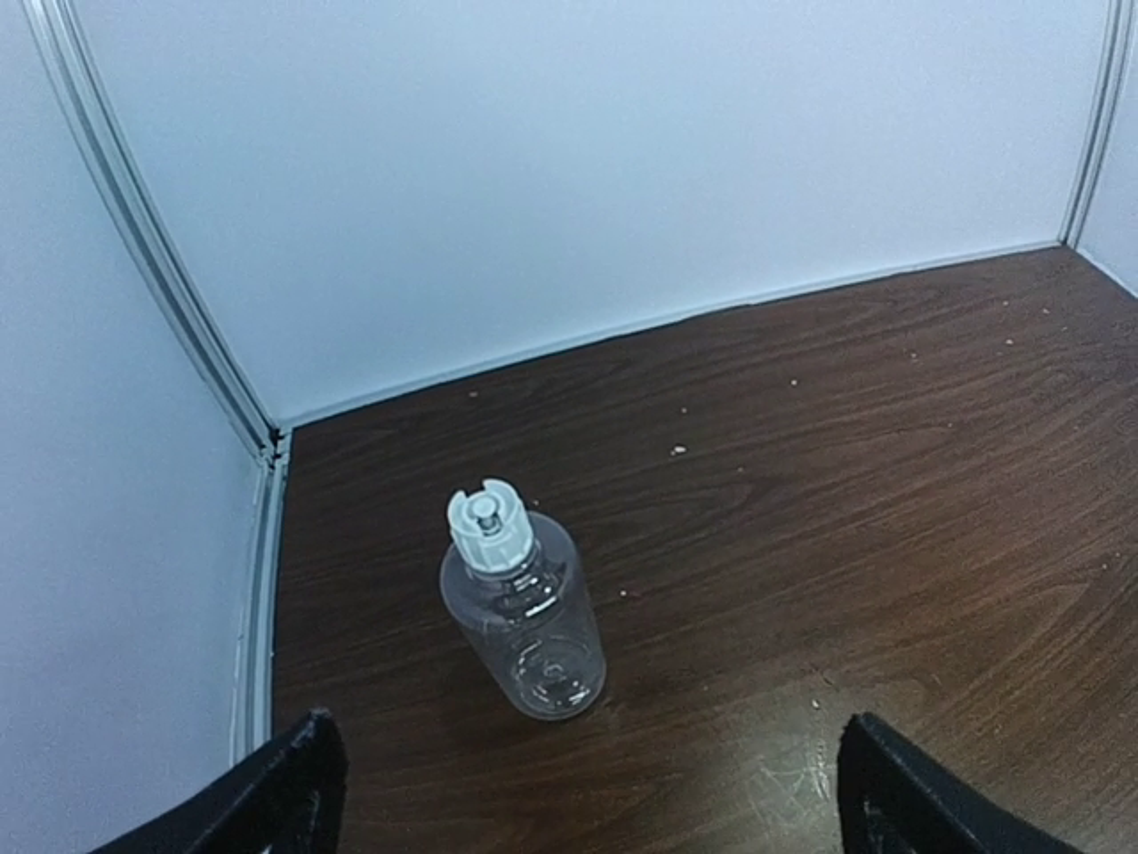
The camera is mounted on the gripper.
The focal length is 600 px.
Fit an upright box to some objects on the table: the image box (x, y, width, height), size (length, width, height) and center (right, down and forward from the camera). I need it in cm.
clear plastic bottle: [441, 479, 165, 242], [6.3, 4.7, 18.4], [-1.7, 10.5, 29.7] cm

